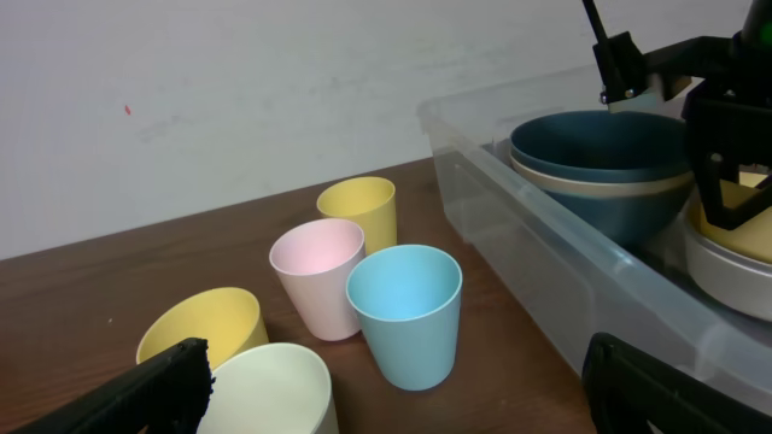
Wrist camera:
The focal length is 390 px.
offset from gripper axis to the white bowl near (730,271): Right: 22.6 centimetres / down: 7.2 centimetres.
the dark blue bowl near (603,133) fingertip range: 40.3 centimetres.
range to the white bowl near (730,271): 25.5 centimetres.
